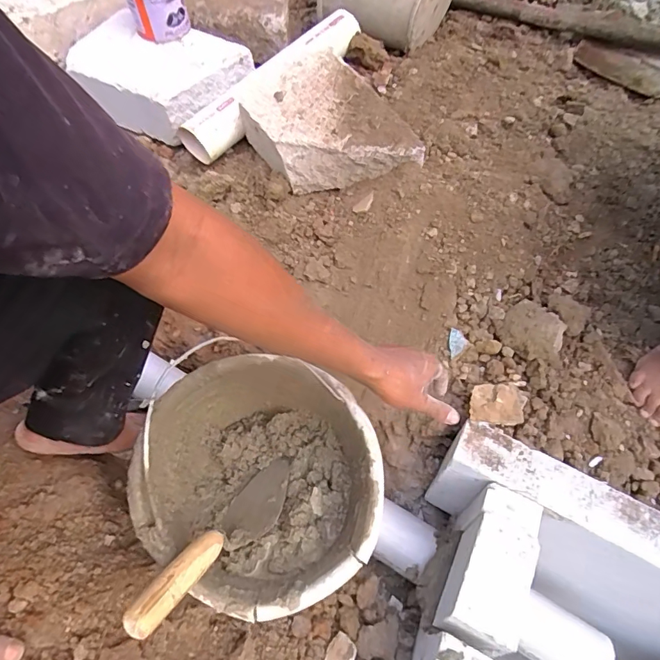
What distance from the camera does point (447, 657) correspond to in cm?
47.7

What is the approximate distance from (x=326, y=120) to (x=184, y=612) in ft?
2.341

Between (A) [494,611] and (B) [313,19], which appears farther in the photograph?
(B) [313,19]

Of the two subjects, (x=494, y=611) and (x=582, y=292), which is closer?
(x=494, y=611)

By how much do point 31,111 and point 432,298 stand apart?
0.604 m

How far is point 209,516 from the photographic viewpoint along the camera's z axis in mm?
592

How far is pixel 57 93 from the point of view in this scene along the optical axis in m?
0.223

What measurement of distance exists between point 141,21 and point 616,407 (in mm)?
991

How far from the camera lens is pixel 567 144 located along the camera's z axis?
81.7cm

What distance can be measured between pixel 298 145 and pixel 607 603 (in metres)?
0.858

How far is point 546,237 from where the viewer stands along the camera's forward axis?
74.9 cm

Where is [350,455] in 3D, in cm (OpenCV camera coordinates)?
(2.9, 17.3, 61.7)

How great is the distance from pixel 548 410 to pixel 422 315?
0.772 feet

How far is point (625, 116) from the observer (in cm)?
86.2

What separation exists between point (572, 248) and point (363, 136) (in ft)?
1.318

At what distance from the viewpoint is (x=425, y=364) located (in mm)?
505

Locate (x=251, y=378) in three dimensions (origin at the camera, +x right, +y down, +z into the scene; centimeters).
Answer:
(-10.7, 6.6, 60.9)

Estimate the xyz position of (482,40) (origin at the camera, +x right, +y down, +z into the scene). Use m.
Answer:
(0.321, -0.612, 0.943)

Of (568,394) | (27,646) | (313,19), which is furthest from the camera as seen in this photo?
(313,19)

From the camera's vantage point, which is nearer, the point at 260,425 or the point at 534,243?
the point at 260,425

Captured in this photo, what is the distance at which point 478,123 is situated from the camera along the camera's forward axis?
2.640ft

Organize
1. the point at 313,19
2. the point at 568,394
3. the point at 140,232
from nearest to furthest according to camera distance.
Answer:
the point at 140,232 → the point at 568,394 → the point at 313,19

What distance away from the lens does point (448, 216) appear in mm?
714
